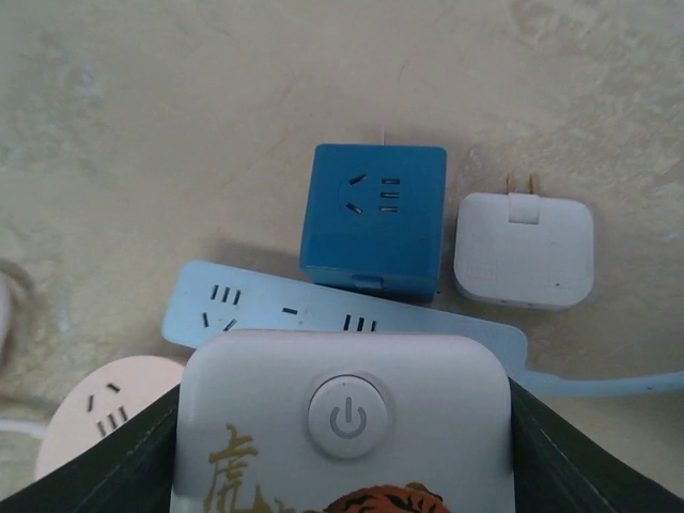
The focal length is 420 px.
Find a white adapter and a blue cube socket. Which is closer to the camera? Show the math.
White adapter: pixel (524, 253), depth ≈ 20.3 cm
Blue cube socket: pixel (374, 221), depth ≈ 17.4 cm
Depths: 17.4 < 20.3
Closer to the camera: blue cube socket
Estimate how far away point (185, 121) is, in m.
0.278
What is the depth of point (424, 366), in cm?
6.8
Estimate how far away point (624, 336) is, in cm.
20.1
